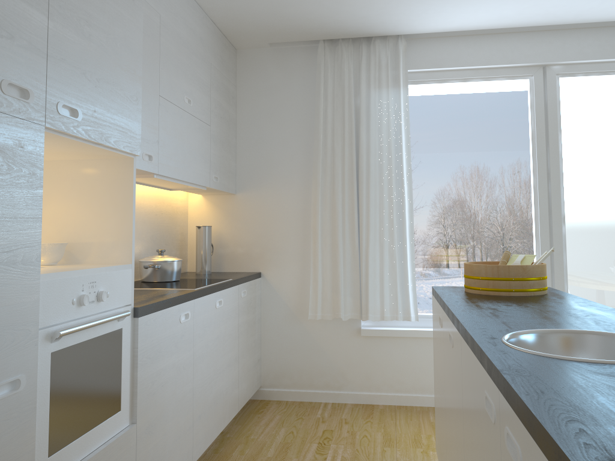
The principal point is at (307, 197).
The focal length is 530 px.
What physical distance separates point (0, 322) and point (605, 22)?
4.11 meters

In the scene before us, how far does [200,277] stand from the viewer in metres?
3.62

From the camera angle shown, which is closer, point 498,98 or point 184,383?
point 184,383

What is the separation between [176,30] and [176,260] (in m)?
1.35

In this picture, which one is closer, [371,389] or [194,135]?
[194,135]

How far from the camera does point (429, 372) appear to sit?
3.82 metres

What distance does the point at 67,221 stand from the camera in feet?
7.03

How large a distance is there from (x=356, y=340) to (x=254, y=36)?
7.77 feet

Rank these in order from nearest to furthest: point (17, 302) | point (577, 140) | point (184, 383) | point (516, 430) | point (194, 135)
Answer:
point (516, 430)
point (17, 302)
point (184, 383)
point (194, 135)
point (577, 140)

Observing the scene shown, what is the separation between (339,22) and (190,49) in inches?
43.0

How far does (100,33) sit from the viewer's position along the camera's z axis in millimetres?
1851

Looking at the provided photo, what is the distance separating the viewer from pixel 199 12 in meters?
3.41

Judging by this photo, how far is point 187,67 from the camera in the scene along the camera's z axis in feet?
10.4

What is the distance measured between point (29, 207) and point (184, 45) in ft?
6.26

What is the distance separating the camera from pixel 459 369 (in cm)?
173

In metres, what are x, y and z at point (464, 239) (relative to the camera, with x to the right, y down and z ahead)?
(1.16, 0.32, 3.94)

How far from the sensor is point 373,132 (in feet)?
12.9

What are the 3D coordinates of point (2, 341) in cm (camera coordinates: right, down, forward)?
(-78, 37, 136)

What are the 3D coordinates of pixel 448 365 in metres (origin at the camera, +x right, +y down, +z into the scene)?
(0.55, 0.66, 2.09)

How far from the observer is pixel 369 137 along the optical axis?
3914mm

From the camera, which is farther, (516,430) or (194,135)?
(194,135)

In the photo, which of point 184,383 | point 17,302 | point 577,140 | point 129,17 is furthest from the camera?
point 577,140

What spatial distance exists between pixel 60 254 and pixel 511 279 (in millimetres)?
1904
